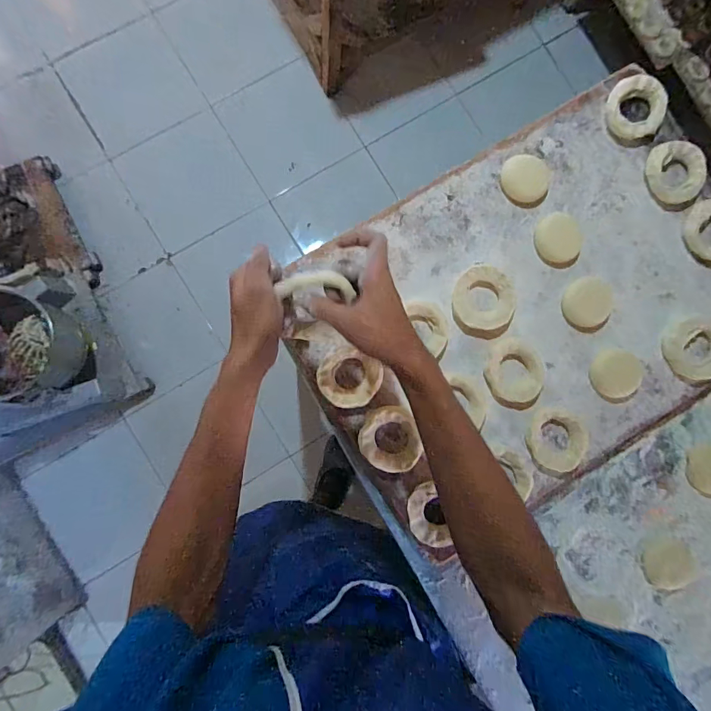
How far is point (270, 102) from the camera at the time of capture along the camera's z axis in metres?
1.51

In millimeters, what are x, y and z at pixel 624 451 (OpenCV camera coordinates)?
(366, 131, 576)

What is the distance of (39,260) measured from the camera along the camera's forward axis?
1281 mm

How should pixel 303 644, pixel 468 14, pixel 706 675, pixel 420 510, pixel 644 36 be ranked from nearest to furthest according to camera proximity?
pixel 303 644 → pixel 420 510 → pixel 706 675 → pixel 644 36 → pixel 468 14

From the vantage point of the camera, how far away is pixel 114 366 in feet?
4.38

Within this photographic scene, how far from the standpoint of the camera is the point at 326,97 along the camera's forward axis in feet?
5.05

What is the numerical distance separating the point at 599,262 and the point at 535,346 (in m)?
0.15

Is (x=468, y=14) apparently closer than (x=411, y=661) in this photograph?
No

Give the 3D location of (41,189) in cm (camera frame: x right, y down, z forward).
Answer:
(-100.2, -53.0, 135.2)

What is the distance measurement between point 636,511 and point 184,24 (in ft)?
6.46

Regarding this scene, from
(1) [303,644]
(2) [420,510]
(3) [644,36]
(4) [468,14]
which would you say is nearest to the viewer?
(1) [303,644]

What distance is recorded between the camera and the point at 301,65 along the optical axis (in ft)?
5.08

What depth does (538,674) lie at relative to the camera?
0.34 metres

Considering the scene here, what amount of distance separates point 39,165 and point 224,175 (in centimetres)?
58.0

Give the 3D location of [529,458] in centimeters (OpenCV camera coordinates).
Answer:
(22.2, 13.2, 53.8)

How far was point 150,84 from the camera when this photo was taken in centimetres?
146.9

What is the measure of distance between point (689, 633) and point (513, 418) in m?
0.40

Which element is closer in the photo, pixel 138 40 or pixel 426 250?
pixel 426 250

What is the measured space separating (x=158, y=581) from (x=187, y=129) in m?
1.53

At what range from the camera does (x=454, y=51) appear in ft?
5.22

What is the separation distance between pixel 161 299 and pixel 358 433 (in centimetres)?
111.7

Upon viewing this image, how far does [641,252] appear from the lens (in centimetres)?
56.6

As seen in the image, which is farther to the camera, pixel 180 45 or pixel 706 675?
pixel 180 45
